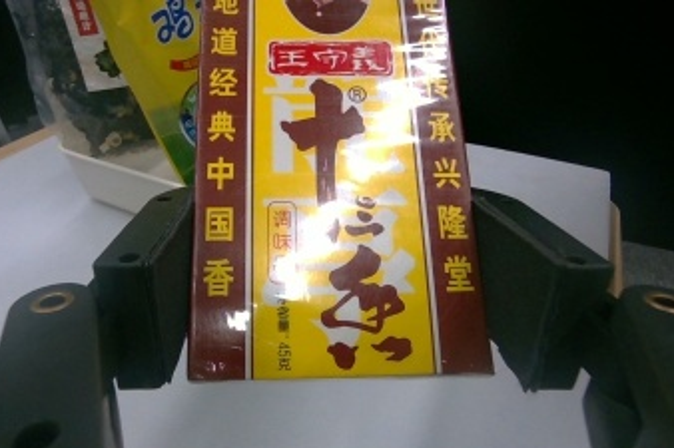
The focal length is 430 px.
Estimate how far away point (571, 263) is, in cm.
6.2
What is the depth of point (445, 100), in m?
0.09
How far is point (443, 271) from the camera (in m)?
0.08
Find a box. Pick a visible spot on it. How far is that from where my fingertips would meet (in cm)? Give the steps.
Where the fingertips would meet: at (322, 220), depth ≈ 10.8 cm
Box: at (336, 293), depth ≈ 7.9 cm
Ahead = object depth - fingertip depth = 7.9 - 10.8 = -2.9 cm
Right of the fingertips ≈ 0.1 cm
Down from the fingertips ≈ 1.5 cm
Total distance = sqrt(ahead^2 + right^2 + down^2) = sqrt((-2.9)^2 + 0.1^2 + 1.5^2) = 3.3 cm
